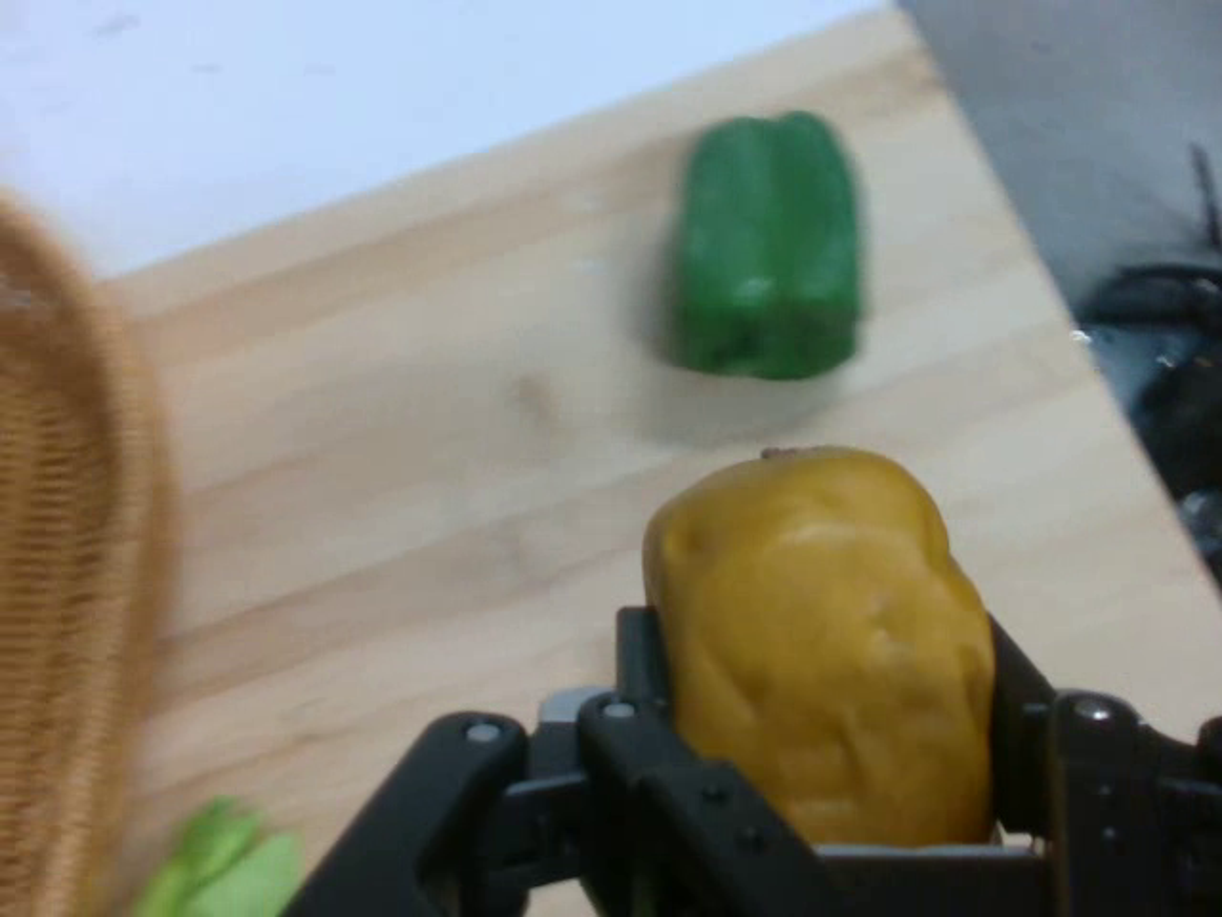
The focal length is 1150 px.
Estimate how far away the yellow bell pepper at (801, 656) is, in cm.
15.8
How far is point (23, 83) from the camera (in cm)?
46.0
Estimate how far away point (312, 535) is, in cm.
40.3
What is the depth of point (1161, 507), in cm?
39.4
